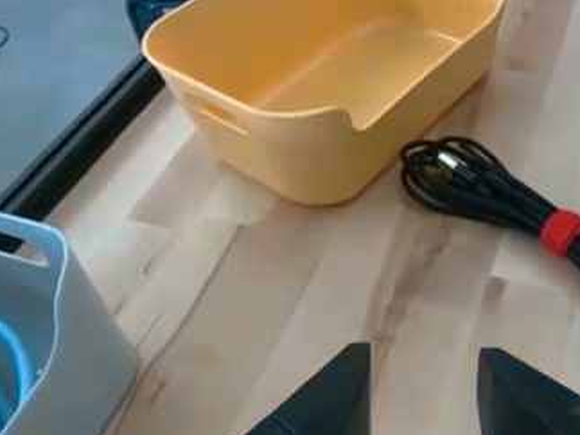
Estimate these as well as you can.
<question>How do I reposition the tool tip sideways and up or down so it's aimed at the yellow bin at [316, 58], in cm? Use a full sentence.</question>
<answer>In its own frame, the gripper should go toward the yellow bin at [316, 58] by 5.1 cm to the left and 5.6 cm up.</answer>
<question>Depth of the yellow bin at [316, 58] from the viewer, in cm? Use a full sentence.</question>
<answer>The range from the camera to the yellow bin at [316, 58] is 41.7 cm.</answer>
